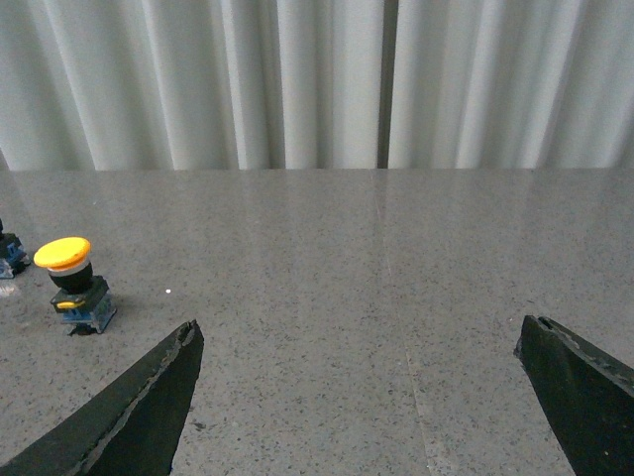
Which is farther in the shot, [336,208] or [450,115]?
[450,115]

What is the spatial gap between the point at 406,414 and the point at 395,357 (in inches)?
2.00

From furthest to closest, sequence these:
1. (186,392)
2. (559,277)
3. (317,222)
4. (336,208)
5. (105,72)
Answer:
(105,72)
(336,208)
(317,222)
(559,277)
(186,392)

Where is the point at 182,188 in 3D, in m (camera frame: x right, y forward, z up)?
(-0.209, 0.612, 0.084)

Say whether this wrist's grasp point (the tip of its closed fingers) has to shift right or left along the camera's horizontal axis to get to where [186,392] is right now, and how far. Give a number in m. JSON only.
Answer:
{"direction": "left", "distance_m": 0.038}

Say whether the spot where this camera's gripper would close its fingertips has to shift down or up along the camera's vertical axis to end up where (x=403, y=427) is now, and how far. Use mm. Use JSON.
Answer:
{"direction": "down", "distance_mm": 99}

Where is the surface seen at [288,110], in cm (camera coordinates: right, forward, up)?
(-4.8, 65.7, 22.0)

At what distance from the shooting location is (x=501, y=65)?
0.620 meters

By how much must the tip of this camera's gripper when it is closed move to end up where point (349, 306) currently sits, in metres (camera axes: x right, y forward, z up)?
(0.021, 0.264, -0.037)

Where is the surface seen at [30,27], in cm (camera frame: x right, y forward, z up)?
(-45.7, 62.2, 34.2)

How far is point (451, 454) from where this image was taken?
242 millimetres

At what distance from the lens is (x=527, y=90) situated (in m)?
0.647

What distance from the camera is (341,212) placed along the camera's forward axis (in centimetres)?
53.5

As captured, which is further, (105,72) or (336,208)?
(105,72)

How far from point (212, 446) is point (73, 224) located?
0.395 m

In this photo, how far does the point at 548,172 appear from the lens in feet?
2.163

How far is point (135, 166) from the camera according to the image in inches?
28.84

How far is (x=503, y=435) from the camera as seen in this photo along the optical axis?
25.2 centimetres

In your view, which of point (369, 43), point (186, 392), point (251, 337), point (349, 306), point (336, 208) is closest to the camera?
point (186, 392)

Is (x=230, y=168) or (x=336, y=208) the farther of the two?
(x=230, y=168)

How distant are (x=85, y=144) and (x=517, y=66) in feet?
2.487

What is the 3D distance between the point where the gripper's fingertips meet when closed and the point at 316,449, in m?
0.181

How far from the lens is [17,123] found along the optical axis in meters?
0.670

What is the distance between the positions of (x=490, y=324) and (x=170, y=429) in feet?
1.040

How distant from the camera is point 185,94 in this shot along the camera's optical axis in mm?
656

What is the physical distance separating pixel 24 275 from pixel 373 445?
1.296ft

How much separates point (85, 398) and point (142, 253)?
0.198 meters
